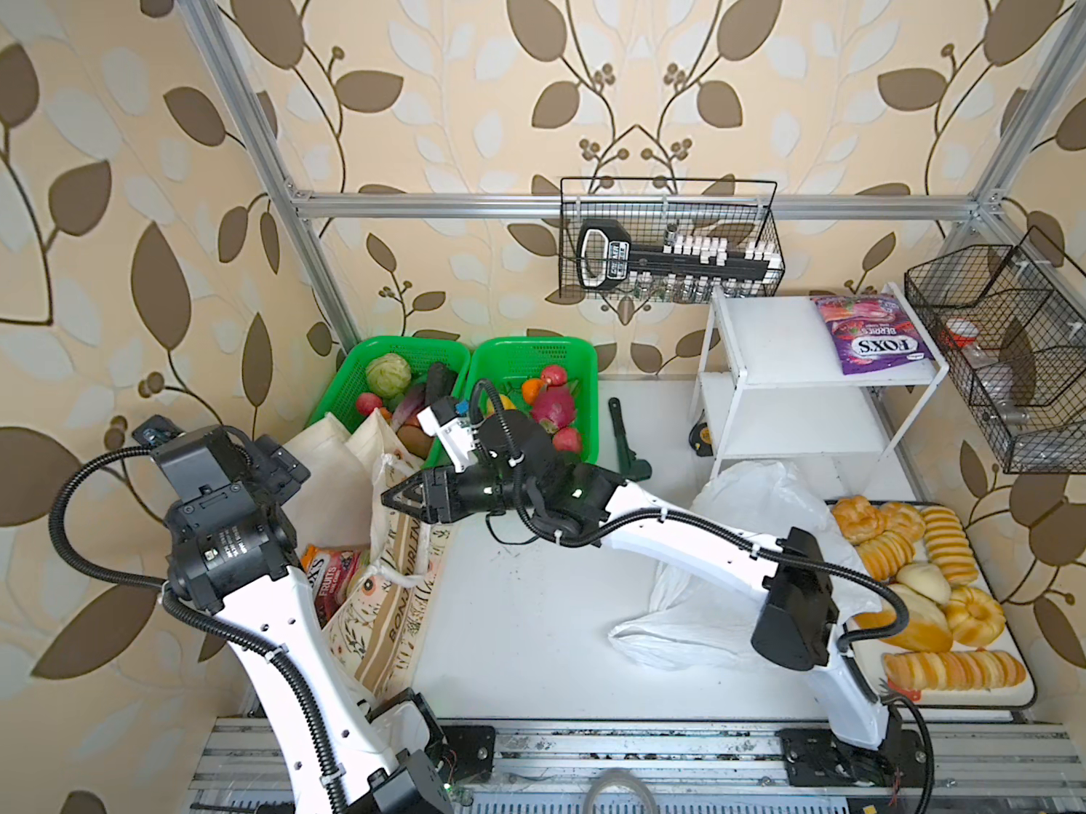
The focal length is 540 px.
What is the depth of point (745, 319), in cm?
84.4
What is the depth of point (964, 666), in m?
0.796
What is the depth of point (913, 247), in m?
1.008
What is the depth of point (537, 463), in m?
0.566
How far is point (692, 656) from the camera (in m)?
0.800
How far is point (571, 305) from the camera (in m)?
1.121
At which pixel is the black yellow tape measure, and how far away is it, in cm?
(698, 443), 107.3 cm
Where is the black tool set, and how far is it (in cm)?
(607, 255), 84.9 cm
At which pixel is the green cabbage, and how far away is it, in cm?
(388, 374), 111.9 cm
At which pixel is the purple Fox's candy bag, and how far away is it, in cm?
(871, 332), 78.8 cm
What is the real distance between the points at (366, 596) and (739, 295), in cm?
72.5
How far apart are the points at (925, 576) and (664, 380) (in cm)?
63.8
